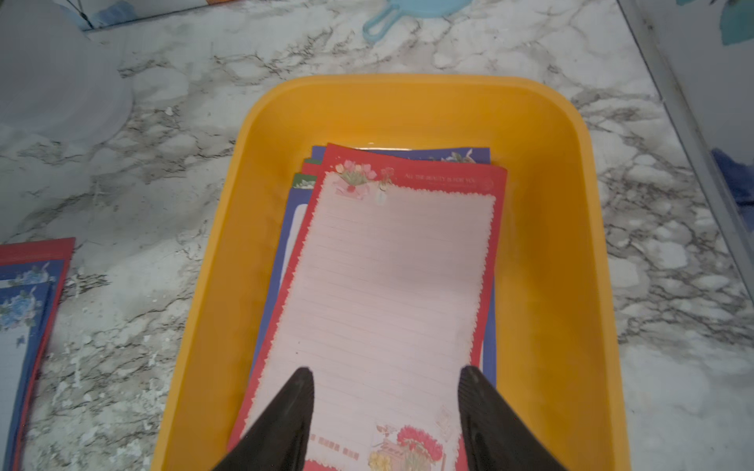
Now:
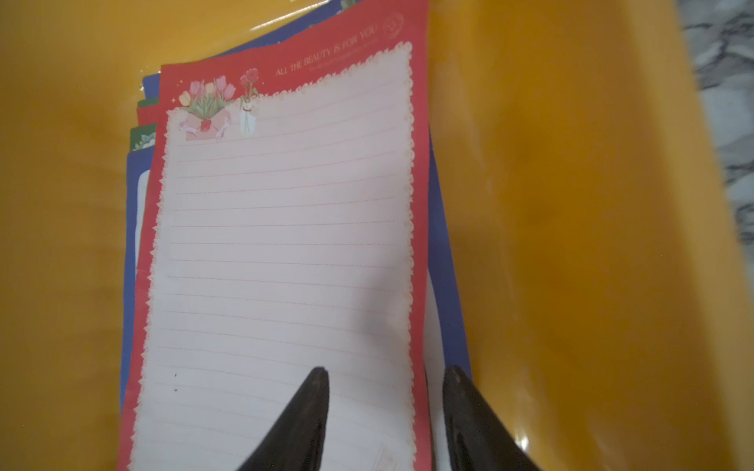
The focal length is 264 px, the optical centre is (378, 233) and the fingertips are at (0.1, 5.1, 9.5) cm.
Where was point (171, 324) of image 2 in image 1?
[302, 307]
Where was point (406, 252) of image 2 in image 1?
[473, 318]
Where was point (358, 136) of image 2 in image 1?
[449, 230]
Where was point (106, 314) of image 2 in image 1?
[257, 290]
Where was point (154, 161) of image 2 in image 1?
[311, 199]
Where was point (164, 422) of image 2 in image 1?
[287, 375]
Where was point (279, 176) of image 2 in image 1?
[396, 235]
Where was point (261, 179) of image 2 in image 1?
[384, 233]
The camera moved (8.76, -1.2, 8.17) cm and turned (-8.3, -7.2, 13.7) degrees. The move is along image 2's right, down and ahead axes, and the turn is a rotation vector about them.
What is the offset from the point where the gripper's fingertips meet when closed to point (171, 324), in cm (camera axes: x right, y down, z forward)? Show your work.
In image 1: (302, 307)
Lens distortion: small
Corrected for the turn = (302, 307) rotated by (8.3, 7.2, -13.7) degrees = (352, 277)
Disparity in x = 352 - 171 = 181 px
Pixels from centre = 352 - 378 = -26 px
Depth = (focal length * move right - pixels from centre * move ahead) / disparity = (264 * 8.76 - (-26) * 8.17) / 181 = (2312.64 - (-212.42)) / 181 = 2525.06 / 181 = 14.0 cm
Right of the camera ~ -11.0 cm
Down from the camera ~ 4.5 cm
Offset = (right, down, depth) - fingertips = (-11.0, 4.5, 14.0) - (0.1, 5.1, 9.5) = (-11.1, -0.6, 4.5) cm
Is that point where the fingertips would close? no
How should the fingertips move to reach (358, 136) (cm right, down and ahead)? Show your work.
In image 1: (449, 230)
Lens distortion: small
Corrected for the turn = (449, 230) rotated by (8.3, 7.2, -13.7) degrees = (480, 169)
Disparity in x = 480 - 358 = 122 px
Pixels from centre = 480 - 378 = 102 px
Depth = (focal length * move right - pixels from centre * move ahead) / disparity = (264 * 8.76 - 102 * 8.17) / 122 = (2312.64 - 833.34) / 122 = 1479.3 / 122 = 12.1 cm
Right of the camera ~ -0.9 cm
Down from the camera ~ -4.2 cm
Offset = (right, down, depth) - fingertips = (-0.9, -4.2, 12.1) - (0.1, 5.1, 9.5) = (-1.0, -9.3, 2.6) cm
Is that point where the fingertips would close? no
